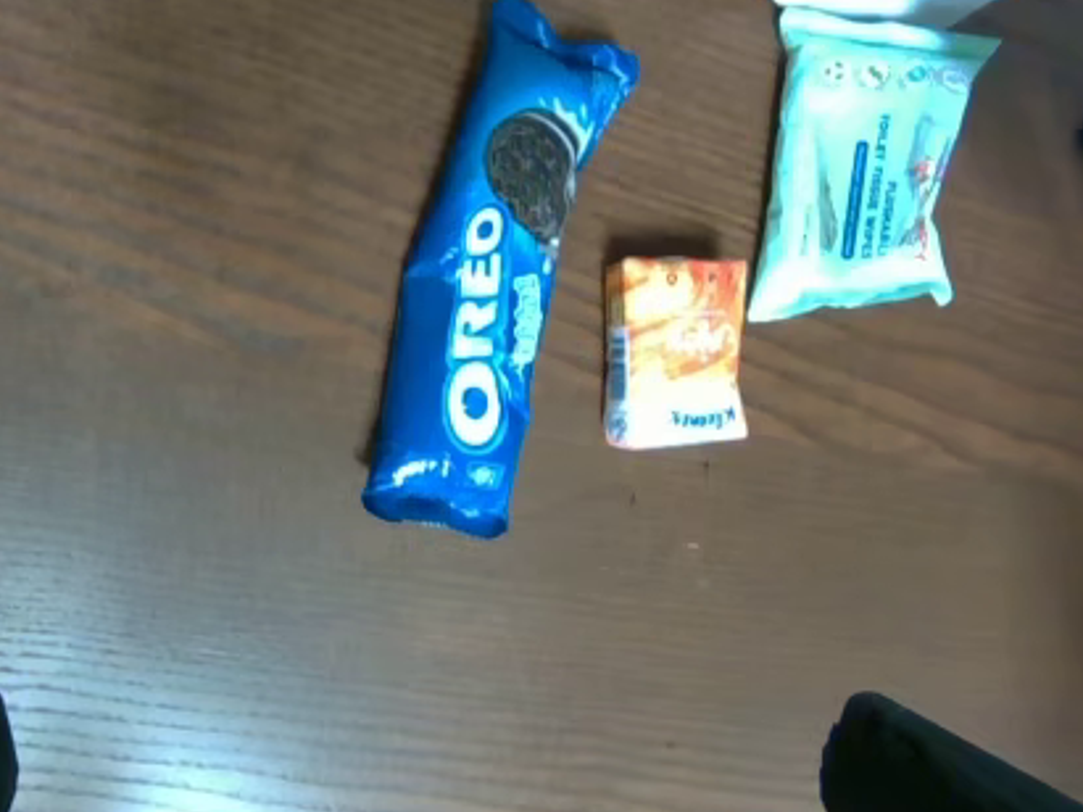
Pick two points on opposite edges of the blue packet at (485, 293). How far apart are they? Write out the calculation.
Real size: about 18.7 cm
Opposite edges: (419, 520), (559, 39)
Size in the image = sqrt((559 - 419)^2 + (520 - 39)^2) = 501 px
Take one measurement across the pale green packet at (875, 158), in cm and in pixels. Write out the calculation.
Real size: about 12.2 cm
Opposite edges: (859, 305), (890, 25)
Size in the image = sqrt((890 - 859)^2 + (305 - 25)^2) = 282 px
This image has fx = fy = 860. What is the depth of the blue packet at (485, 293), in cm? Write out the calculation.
Distance from the camera = focal length * real size / size in the image = 860 * 18.7 / 501 = 32.1 cm
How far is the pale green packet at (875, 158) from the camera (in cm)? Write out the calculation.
Distance from the camera = focal length * real size / size in the image = 860 * 12.2 / 282 = 37.2 cm
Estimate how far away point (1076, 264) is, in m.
0.428
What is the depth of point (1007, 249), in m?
0.415
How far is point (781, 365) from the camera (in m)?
0.383
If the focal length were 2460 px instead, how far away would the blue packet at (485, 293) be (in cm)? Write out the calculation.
Distance from the camera = focal length * real size / size in the image = 2460 * 18.7 / 501 = 91.8 cm
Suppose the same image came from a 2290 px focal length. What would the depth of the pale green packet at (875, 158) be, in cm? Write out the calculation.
Distance from the camera = focal length * real size / size in the image = 2290 * 12.2 / 282 = 99.1 cm
